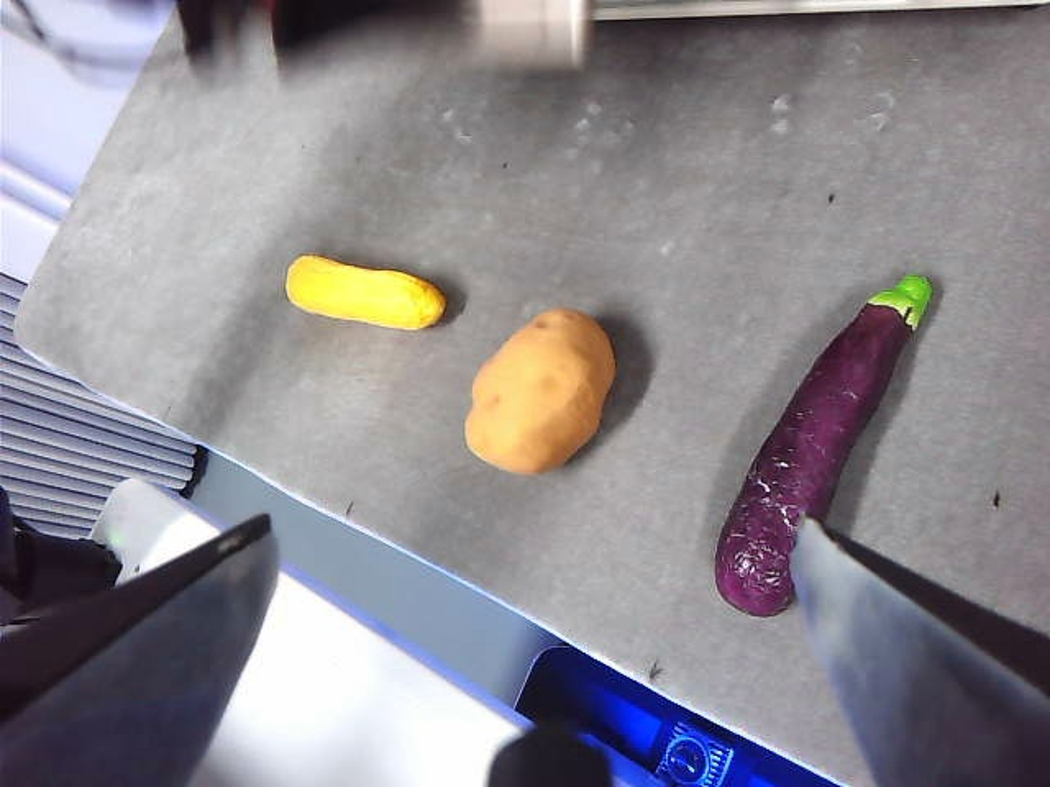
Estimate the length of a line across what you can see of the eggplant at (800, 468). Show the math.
Actual span ≈ 15.2 cm
Edges: (736, 608), (882, 292)
Apparent span = √((882 − 736)² + (608 − 292)²) = 348 px
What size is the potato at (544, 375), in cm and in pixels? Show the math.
Actual span ≈ 8.7 cm
Edges: (515, 471), (565, 310)
Apparent span = √((565 − 515)² + (471 − 310)²) = 169 px
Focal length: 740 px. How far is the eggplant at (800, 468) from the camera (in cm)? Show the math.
Depth = focal length × actual span / apparent span = 740 × 15.2 / 348 = 32.3 cm
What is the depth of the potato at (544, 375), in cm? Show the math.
Depth = focal length × actual span / apparent span = 740 × 8.7 / 169 = 38.1 cm
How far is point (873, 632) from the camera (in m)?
0.105
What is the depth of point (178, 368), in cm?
60.8
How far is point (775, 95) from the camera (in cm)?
41.1
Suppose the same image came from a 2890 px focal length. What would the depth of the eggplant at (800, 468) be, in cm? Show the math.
Depth = focal length × actual span / apparent span = 2890 × 15.2 / 348 = 126.2 cm
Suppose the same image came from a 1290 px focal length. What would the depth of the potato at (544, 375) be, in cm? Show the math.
Depth = focal length × actual span / apparent span = 1290 × 8.7 / 169 = 66.4 cm
